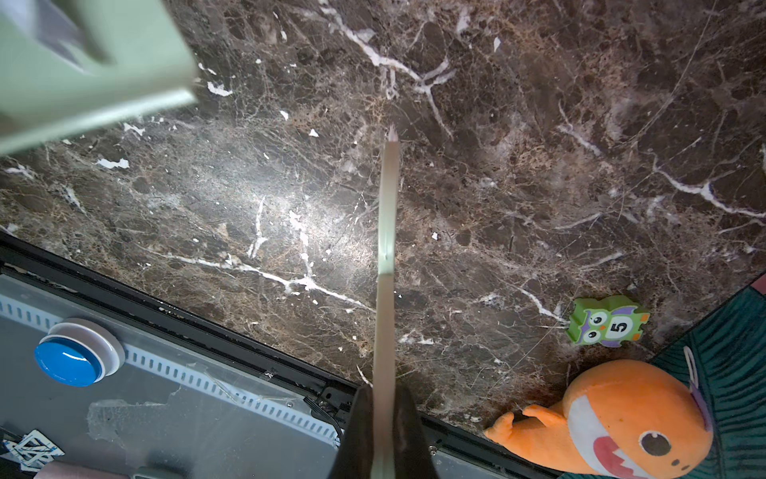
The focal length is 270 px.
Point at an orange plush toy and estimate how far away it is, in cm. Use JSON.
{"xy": [628, 426], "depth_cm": 26.6}
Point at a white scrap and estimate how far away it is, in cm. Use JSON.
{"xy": [216, 88], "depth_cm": 23.3}
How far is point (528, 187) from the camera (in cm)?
25.5
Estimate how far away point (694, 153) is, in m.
0.236
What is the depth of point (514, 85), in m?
0.222
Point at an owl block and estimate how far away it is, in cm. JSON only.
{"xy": [607, 321], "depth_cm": 29.0}
